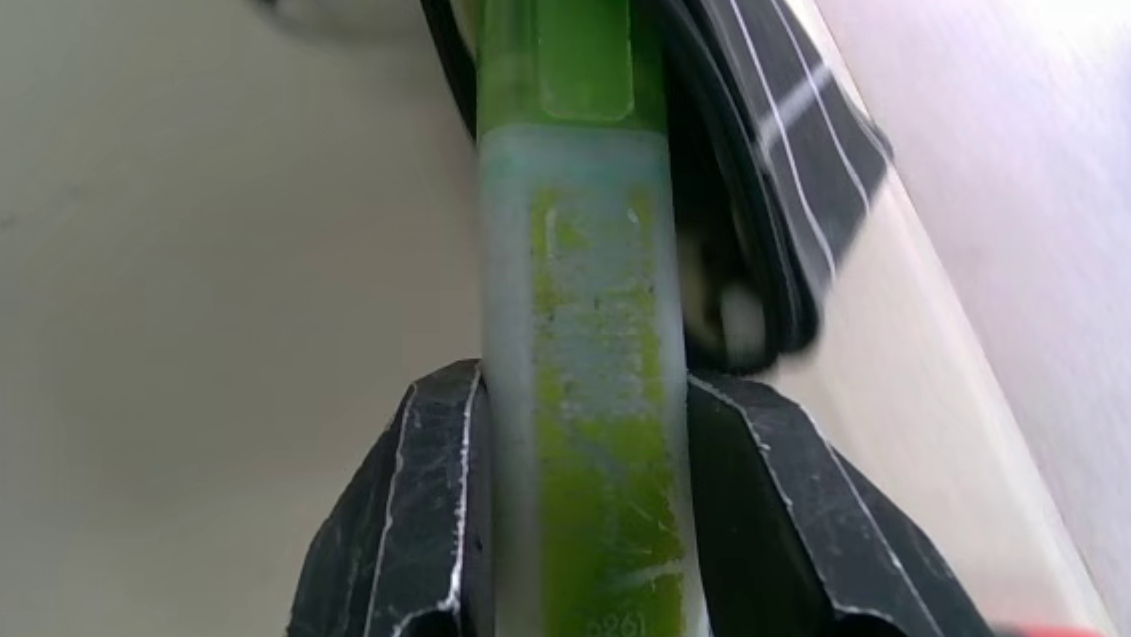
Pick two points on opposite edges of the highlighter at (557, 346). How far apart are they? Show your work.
Real size: about 2.3 cm
Opposite edges: (482, 349), (682, 342)
Size in pixels = sqrt((682 - 482)^2 + (349 - 342)^2) = 200 px
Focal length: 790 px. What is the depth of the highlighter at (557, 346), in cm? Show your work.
Distance from the camera = focal length * real size / size in pixels = 790 * 2.3 / 200 = 9.1 cm
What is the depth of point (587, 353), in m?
0.088
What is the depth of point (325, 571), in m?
0.061
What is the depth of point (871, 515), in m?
0.065
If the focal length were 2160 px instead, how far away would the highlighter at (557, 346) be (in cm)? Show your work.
Distance from the camera = focal length * real size / size in pixels = 2160 * 2.3 / 200 = 24.8 cm
